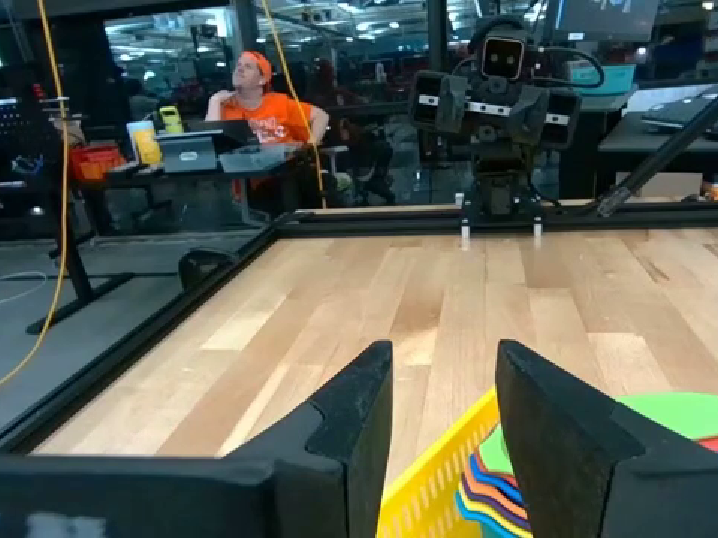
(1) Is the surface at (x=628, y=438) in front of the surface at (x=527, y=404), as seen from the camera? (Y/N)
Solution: Y.
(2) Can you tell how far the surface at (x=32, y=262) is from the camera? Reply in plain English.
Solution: About 13.1 ft.
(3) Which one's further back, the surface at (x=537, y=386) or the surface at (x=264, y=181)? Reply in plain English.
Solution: I think the surface at (x=264, y=181).
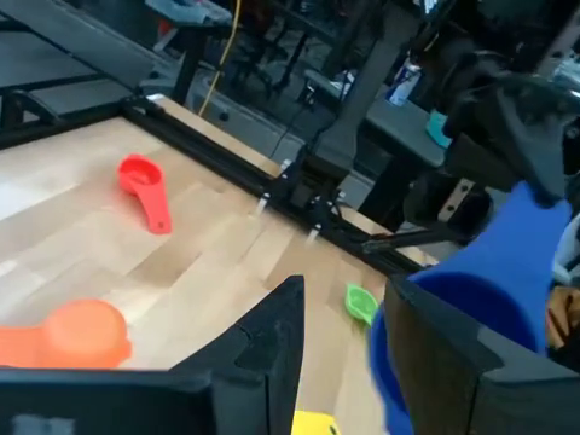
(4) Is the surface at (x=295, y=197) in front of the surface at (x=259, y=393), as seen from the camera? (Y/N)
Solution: N.
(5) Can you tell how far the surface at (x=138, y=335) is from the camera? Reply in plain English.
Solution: About 1.3 ft.
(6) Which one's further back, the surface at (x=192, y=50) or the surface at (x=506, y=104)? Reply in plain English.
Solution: I think the surface at (x=192, y=50).
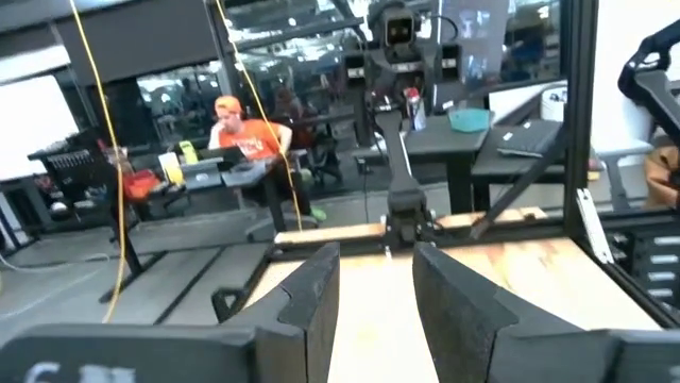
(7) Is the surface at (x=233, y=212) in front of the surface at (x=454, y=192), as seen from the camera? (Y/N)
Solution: N.
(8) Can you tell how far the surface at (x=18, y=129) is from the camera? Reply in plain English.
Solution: About 12.0 ft.
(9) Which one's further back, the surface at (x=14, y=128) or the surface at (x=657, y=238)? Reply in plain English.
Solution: I think the surface at (x=14, y=128).
